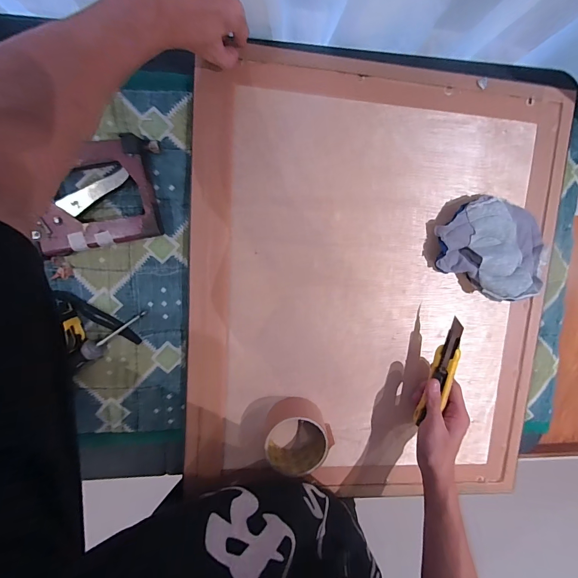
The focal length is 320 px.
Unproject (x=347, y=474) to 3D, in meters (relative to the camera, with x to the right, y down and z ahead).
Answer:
(0.089, 0.277, 0.494)

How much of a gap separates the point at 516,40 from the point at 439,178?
0.907 feet

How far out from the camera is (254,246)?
423 millimetres

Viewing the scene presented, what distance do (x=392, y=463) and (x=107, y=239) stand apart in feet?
1.671

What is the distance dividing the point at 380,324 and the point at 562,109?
38.6cm

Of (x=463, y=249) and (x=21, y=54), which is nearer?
(x=21, y=54)

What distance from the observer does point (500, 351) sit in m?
0.472

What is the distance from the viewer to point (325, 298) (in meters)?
0.443

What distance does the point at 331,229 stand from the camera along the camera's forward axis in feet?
1.390

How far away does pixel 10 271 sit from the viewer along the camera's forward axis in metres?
0.228

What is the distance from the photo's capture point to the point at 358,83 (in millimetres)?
397

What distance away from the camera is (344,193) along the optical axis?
41.4cm

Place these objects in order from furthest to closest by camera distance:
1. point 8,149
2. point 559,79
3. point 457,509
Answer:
1. point 559,79
2. point 457,509
3. point 8,149

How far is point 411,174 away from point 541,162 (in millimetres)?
192

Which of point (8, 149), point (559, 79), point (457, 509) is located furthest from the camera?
point (559, 79)

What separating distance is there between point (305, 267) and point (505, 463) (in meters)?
0.449

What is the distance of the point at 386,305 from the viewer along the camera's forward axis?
44.7 centimetres

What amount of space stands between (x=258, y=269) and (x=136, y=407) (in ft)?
0.834

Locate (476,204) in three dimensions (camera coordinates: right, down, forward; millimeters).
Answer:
(244, -110, 399)

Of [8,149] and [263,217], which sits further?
[263,217]

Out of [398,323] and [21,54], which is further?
[398,323]

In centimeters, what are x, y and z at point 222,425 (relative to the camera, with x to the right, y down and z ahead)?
(-9.1, 18.9, 46.4)

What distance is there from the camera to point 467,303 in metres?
0.456
